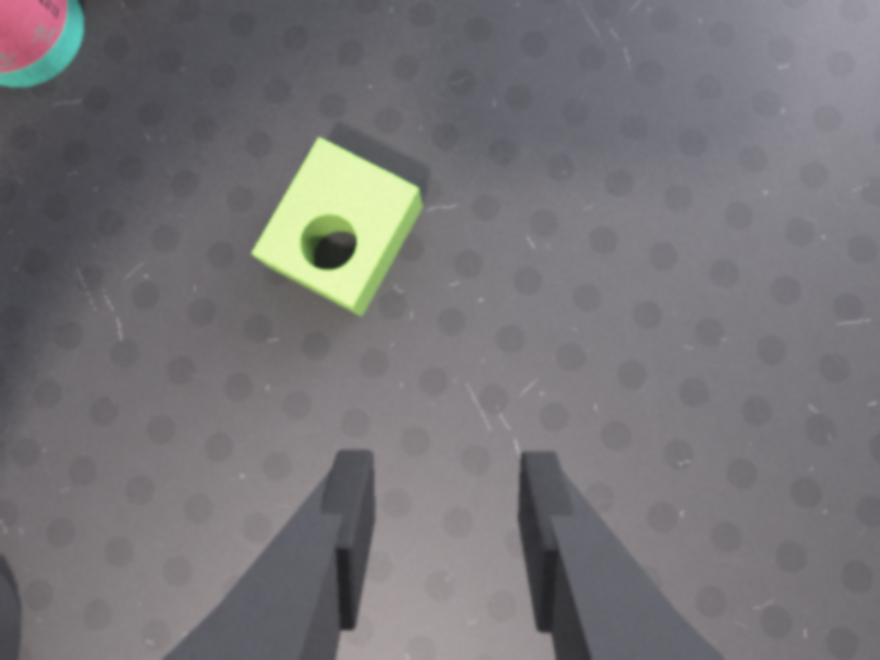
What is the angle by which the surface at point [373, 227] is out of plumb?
90°
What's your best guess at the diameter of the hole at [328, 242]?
2.7 centimetres
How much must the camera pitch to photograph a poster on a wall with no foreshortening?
82°
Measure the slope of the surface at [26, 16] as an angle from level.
90°
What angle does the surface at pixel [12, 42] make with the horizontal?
90°
